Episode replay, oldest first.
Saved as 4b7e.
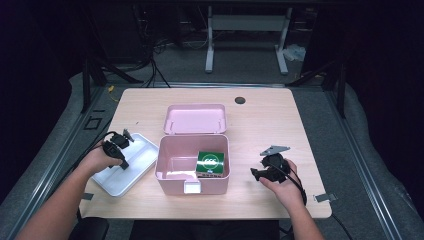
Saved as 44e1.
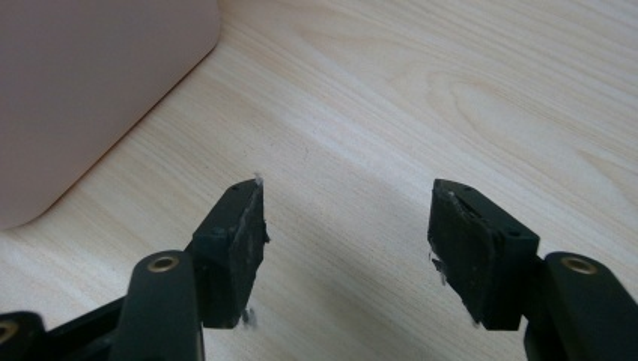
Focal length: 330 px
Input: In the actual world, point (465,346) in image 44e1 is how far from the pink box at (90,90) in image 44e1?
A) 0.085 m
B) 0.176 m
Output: B
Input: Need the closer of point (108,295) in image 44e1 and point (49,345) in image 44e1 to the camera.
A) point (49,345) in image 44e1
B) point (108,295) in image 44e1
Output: A
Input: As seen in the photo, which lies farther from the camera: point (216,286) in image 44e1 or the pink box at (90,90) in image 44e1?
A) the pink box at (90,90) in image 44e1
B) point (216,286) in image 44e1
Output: A
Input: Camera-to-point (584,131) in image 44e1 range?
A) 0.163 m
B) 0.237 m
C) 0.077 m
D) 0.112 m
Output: A
